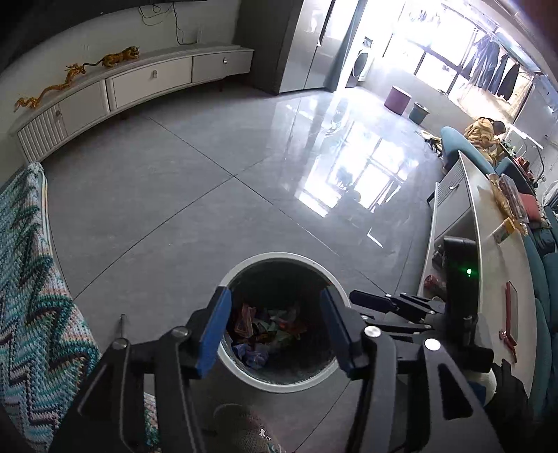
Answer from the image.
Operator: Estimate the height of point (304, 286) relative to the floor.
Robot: 0.213 m
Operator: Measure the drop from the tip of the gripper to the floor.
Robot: 0.485 m
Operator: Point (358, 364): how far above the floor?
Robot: 0.538 m
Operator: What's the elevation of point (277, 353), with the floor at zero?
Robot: 0.085 m
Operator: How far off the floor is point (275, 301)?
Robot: 0.130 m
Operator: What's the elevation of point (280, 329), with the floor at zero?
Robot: 0.114 m
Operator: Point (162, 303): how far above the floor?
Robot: 0.000 m
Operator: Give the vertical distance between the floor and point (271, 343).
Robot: 0.128 m
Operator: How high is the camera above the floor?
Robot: 0.610 m
